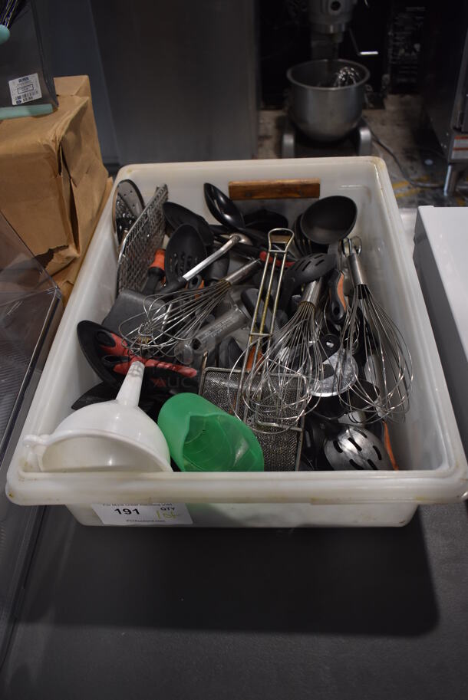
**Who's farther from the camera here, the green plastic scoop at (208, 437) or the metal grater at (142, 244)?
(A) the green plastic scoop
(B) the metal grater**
(B)

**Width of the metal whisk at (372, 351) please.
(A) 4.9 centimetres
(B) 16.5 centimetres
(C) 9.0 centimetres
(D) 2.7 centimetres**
(C)

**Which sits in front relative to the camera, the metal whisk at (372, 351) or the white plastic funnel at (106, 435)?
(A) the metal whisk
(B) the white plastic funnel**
(B)

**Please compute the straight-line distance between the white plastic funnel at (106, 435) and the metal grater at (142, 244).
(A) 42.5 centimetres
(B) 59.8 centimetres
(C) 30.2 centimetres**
(A)

